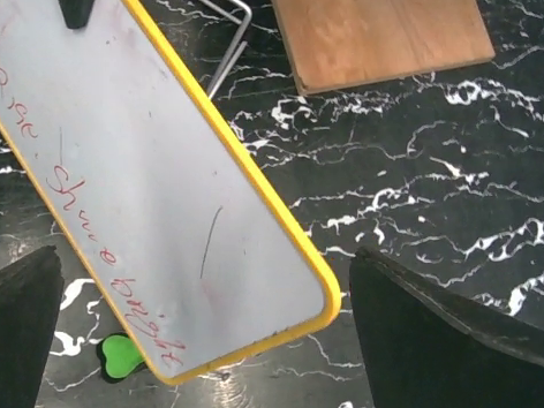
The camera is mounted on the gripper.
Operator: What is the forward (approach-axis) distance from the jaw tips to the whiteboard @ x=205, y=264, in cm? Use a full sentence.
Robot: Moving straight along its axis, the tool tip reaches the level of the whiteboard @ x=205, y=264 after 6.7 centimetres.
